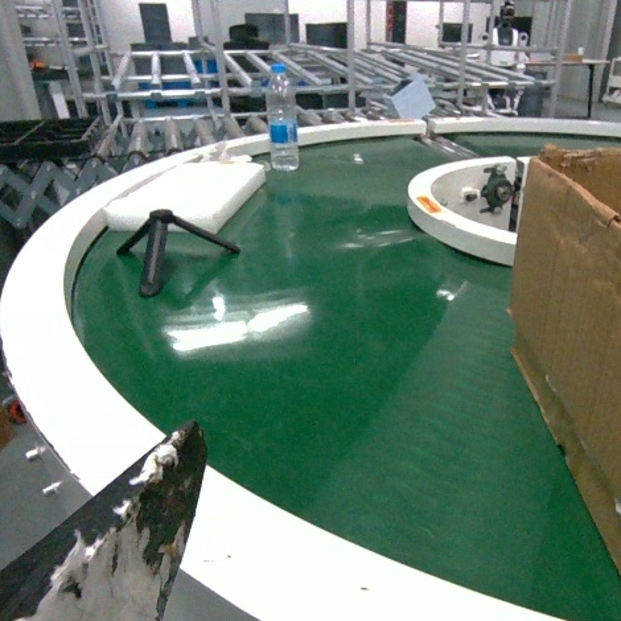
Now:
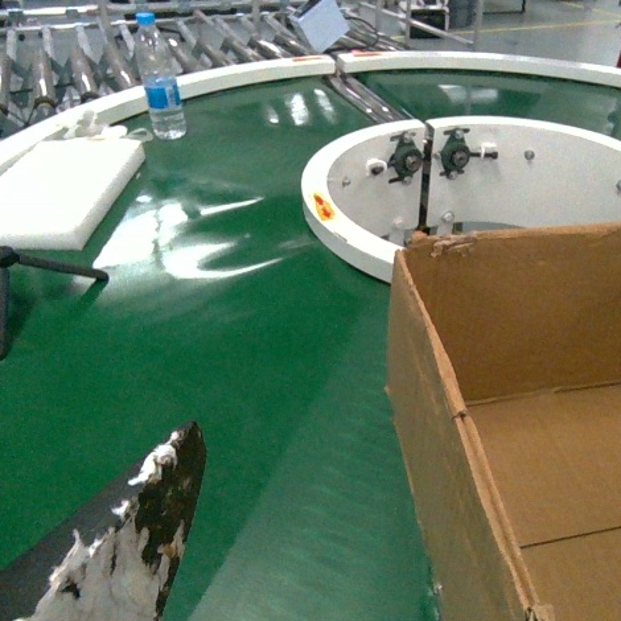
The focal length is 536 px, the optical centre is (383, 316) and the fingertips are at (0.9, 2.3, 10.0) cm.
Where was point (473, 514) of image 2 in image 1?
out of view
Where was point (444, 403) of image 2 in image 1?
[598, 224]
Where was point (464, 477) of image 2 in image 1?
out of view
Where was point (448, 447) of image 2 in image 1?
[601, 261]
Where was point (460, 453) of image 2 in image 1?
[619, 243]
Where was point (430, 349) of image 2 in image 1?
[576, 200]
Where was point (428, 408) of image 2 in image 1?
[571, 260]
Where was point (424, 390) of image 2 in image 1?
[566, 249]
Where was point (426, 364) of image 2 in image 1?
[568, 223]
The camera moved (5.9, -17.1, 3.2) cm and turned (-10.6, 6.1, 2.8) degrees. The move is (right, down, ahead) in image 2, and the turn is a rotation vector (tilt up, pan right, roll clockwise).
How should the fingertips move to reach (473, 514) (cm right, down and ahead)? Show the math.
Same point in image 1: out of view, so can't triangulate
Depth by eye ≈ 25.8 cm
Right of the camera = (x - centre x) * depth / focal length = (473 - 383) * 25.8 / 536 = 4.3 cm
Down from the camera = (y - centre y) * depth / focal length = (514 - 316) * 25.8 / 536 = 9.5 cm
From the fingertips = (right, down, depth) - fingertips = (4.3, 9.5, 25.8) - (0.9, 2.3, 10.0) = (3.4, 7.2, 15.8) cm
If I closed now, would that point be between the fingertips? no
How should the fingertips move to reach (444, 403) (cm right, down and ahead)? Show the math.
Same point in image 1: (598, 224)
Lens distortion: small
With the camera's turn undone = (598, 224) rotated by (10.6, -6.1, -2.8) degrees = (536, 113)
Shift in y = 113 - 403 = -290 px
Pixels from centre = 113 - 316 = -203 px
Depth = (focal length * move down - pixels from centre * move ahead) / shift = (536 * (-17.1) - (-203) * 3.2) / (-290) = (-9165.6 - (-649.6)) / (-290) = -8516 / (-290) = 29.4 cm
Right of the camera = (x - centre x) * depth / focal length = (444 - 383) * 29.4 / 536 = 3.3 cm
Down from the camera = (y - centre y) * depth / focal length = (403 - 316) * 29.4 / 536 = 4.8 cm
From the fingertips = (right, down, depth) - fingertips = (3.3, 4.8, 29.4) - (0.9, 2.3, 10.0) = (2.4, 2.5, 19.4) cm
If I closed now, would that point be between the fingertips? no
